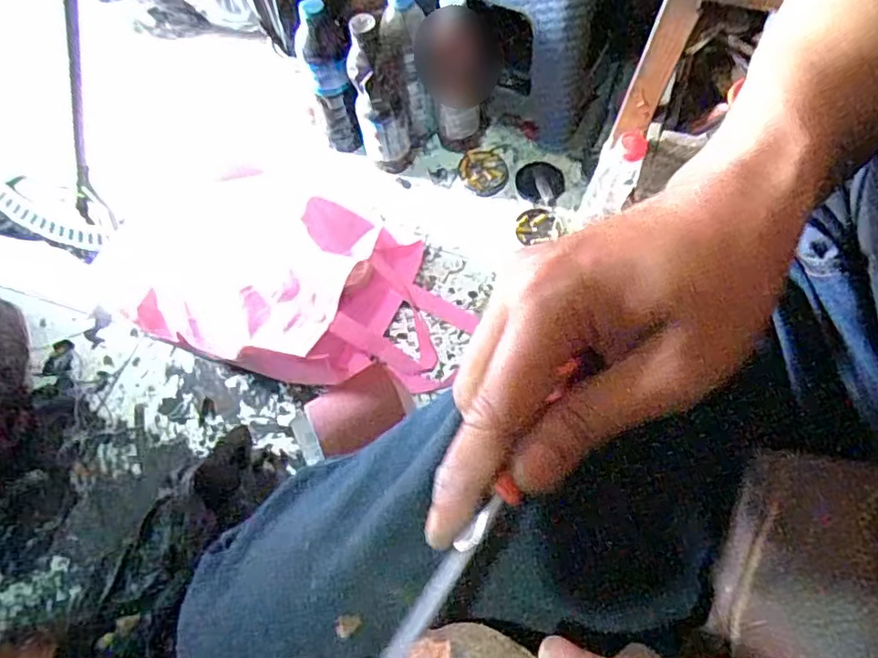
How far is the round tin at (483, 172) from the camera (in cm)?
88.8
